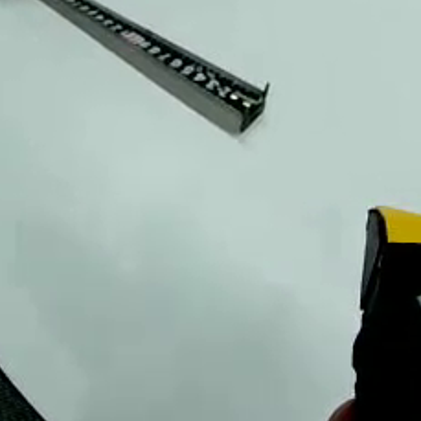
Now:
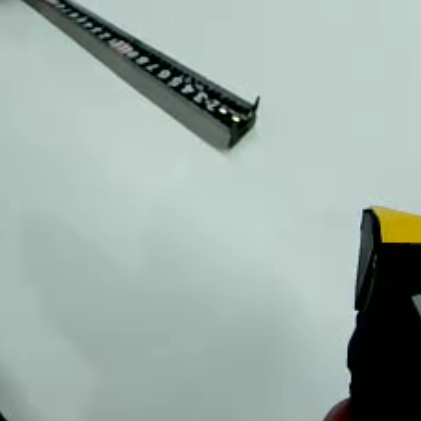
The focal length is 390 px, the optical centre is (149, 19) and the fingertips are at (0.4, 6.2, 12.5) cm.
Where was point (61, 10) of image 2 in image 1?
[71, 3]
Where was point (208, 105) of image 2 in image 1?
[220, 92]
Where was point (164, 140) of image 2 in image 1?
[174, 128]
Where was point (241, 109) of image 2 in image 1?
[252, 94]
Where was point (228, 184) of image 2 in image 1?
[237, 173]
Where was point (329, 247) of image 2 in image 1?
[333, 246]
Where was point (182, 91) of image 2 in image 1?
[195, 78]
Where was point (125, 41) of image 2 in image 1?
[137, 32]
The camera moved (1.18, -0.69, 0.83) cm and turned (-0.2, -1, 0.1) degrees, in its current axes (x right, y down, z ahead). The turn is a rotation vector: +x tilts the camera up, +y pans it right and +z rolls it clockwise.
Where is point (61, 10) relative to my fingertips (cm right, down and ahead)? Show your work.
In image 1: (71, 3)
Lens distortion: small
Corrected for the turn = (71, 3) rotated by (0.2, 1, -0.1) degrees = (78, 2)
Disparity in x = 78 - 61 = 17 px
Pixels from centre = 78 - 149 = -71 px
Depth = (focal length * move right - pixels from centre * move ahead) / disparity = (390 * 1.18 - (-71) * 0.83) / 17 = (460.2 - (-58.93)) / 17 = 519.13 / 17 = 30.5 cm
Right of the camera ~ -7.0 cm
Down from the camera ~ -0.8 cm
Offset = (right, down, depth) - fingertips = (-7.0, -0.8, 30.5) - (0.4, 6.2, 12.5) = (-7.4, -7.0, 18.0) cm
Between the fingers? no
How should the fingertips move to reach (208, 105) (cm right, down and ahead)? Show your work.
In image 1: (220, 92)
Lens distortion: small
Corrected for the turn = (220, 92) rotated by (0.2, 1, -0.1) degrees = (227, 91)
Disparity in x = 227 - 208 = 19 px
Pixels from centre = 227 - 149 = 78 px
Depth = (focal length * move right - pixels from centre * move ahead) / disparity = (390 * 1.18 - 78 * 0.83) / 19 = (460.2 - 64.74) / 19 = 395.46 / 19 = 20.8 cm
Right of the camera = (x - centre x) * depth / focal length = (208 - 149) * 20.8 / 390 = 3.1 cm
Down from the camera = (y - centre y) * depth / focal length = (105 - 19) * 20.8 / 390 = 4.6 cm
Offset = (right, down, depth) - fingertips = (3.1, 4.6, 20.8) - (0.4, 6.2, 12.5) = (2.7, -1.6, 8.3) cm
Between the fingers? no
